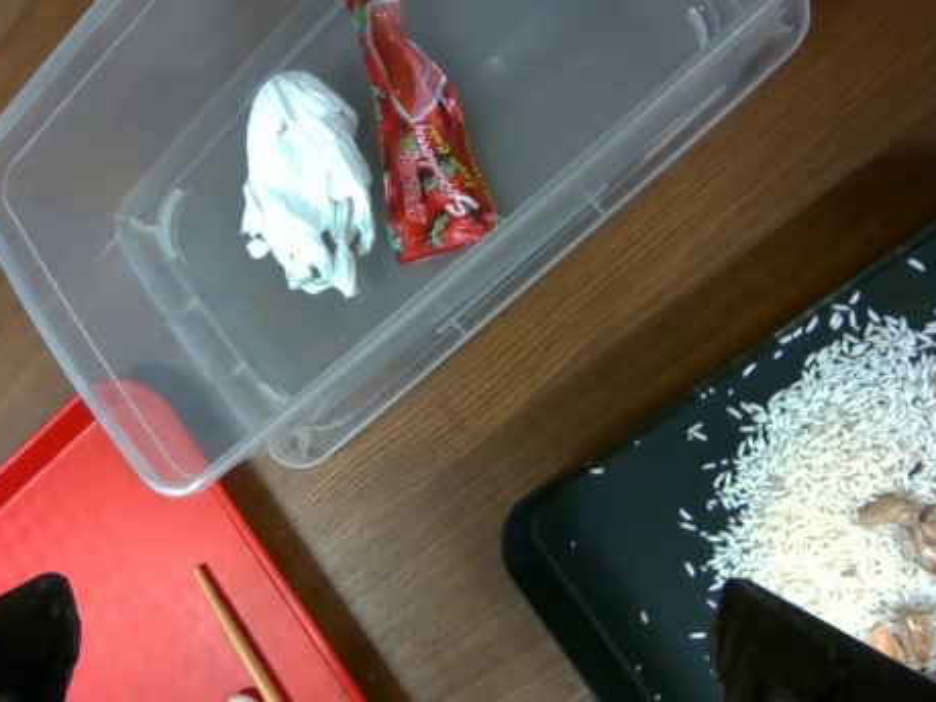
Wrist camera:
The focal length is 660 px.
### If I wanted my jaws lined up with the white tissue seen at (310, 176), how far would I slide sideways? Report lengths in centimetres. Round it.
left: 4 cm

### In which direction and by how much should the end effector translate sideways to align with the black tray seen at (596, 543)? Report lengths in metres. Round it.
right: 0.09 m

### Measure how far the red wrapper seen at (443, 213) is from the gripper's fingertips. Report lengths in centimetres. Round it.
23 cm

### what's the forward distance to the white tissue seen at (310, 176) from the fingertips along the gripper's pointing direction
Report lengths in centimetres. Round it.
25 cm

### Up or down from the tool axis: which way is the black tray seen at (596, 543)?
down

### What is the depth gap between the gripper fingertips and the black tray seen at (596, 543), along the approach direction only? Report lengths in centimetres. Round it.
17 cm

